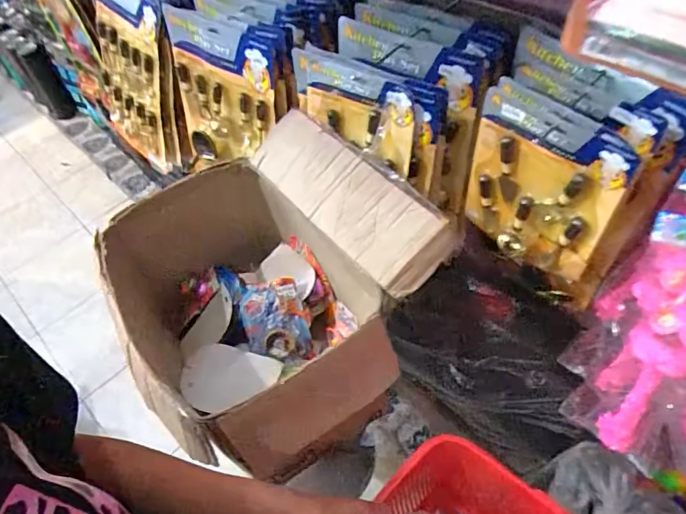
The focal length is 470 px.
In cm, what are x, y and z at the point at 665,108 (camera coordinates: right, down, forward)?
(40.4, -18.5, 59.3)

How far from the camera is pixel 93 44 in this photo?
1.503 meters

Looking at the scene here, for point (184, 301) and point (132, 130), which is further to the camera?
point (132, 130)

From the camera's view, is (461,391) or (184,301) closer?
(184,301)

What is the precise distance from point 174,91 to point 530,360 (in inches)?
40.40

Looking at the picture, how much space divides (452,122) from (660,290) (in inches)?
16.13

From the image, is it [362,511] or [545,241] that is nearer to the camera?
[362,511]

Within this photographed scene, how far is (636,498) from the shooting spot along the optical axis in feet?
2.746

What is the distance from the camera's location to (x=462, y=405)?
120.3 cm

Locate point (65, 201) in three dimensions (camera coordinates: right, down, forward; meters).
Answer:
(-1.459, -0.295, 2.491)

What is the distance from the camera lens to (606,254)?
2.636 ft

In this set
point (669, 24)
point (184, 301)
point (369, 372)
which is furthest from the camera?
point (184, 301)

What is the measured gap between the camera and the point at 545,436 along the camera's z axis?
3.573ft

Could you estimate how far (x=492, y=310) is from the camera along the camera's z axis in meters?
1.153

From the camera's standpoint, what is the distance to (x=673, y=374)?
0.570 metres

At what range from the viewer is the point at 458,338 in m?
1.154

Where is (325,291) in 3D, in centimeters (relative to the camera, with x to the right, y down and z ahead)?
(-3.6, 6.9, 95.8)

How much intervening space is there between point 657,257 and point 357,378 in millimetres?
434

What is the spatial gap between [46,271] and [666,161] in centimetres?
237.6

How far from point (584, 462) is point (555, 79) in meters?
0.668

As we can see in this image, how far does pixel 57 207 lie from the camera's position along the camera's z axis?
2442 millimetres

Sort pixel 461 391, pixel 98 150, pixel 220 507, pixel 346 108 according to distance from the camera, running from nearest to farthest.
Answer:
pixel 220 507, pixel 346 108, pixel 461 391, pixel 98 150

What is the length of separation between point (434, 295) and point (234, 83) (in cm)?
67.8
